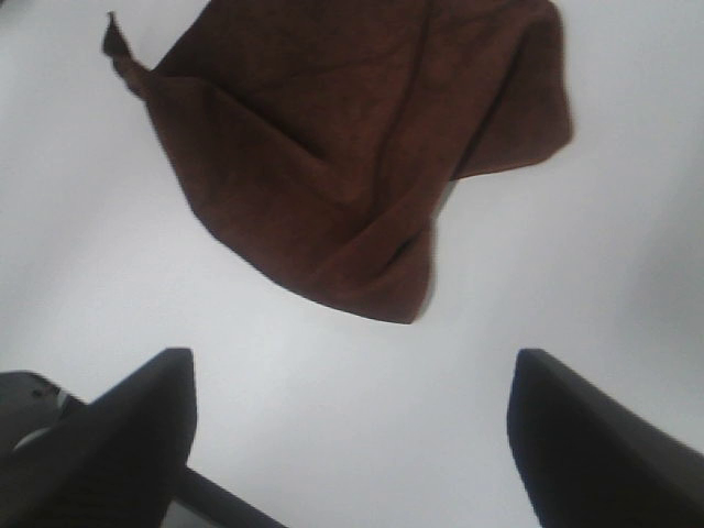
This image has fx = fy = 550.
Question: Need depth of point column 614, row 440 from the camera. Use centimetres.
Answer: Approximately 8.2 cm.

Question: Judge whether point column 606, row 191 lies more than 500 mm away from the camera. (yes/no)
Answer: No.

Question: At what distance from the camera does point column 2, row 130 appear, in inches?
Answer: Approximately 17.2 in.

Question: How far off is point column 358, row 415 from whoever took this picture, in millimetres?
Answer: Approximately 368 mm.

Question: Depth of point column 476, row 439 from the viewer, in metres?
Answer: Approximately 0.352 m.

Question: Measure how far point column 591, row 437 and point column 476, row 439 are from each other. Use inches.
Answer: Approximately 11.2 in.

